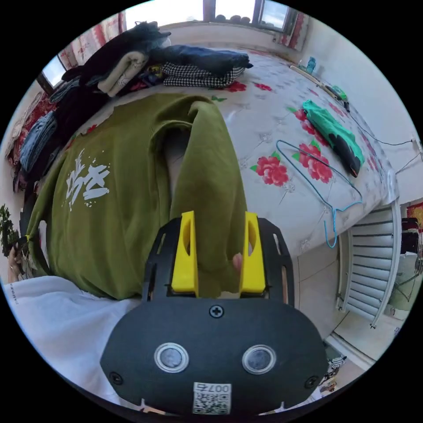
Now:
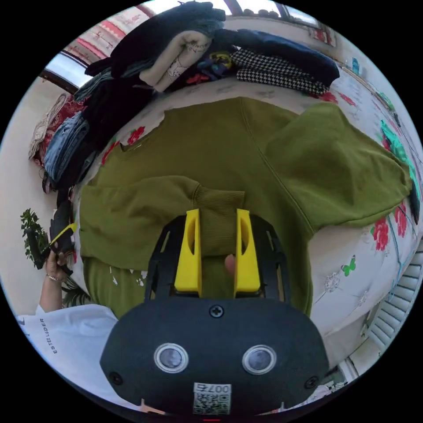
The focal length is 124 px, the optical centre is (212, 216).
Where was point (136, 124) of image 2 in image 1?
[92, 121]
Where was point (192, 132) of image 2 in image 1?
[120, 124]
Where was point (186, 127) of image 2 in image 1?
[118, 121]
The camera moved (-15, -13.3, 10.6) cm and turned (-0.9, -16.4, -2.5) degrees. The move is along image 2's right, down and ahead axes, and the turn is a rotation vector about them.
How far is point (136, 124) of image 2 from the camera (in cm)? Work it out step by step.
Match in image 1: (92, 121)
Lens distortion: too large to triangulate
Depth by eye ≈ 32.7 cm
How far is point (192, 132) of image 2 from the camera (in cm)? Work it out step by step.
Match in image 1: (120, 124)
Lens distortion: too large to triangulate
Depth by eye ≈ 21.4 cm
